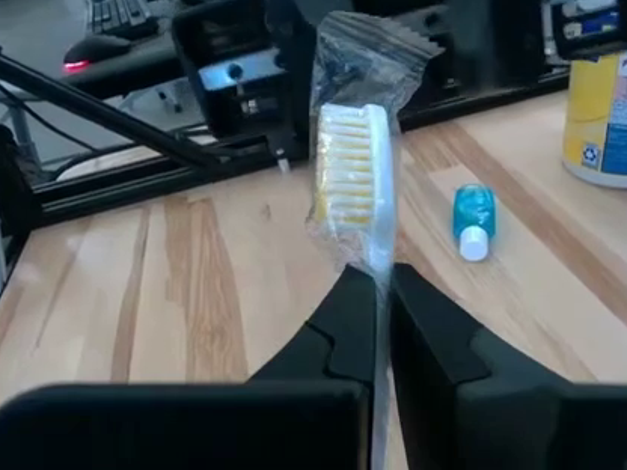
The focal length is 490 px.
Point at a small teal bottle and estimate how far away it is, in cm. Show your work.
Location: (475, 211)
Edges: (452, 222), (495, 222)
Span in pixels = 495 - 452 = 43 px
Physical span ≈ 3.6 cm
Depth = focal length · physical span / span in pixels = 490 · 3.6 / 43 = 41.0 cm
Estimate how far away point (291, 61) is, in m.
0.184
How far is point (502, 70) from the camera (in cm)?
17.2
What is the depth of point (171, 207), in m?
0.572
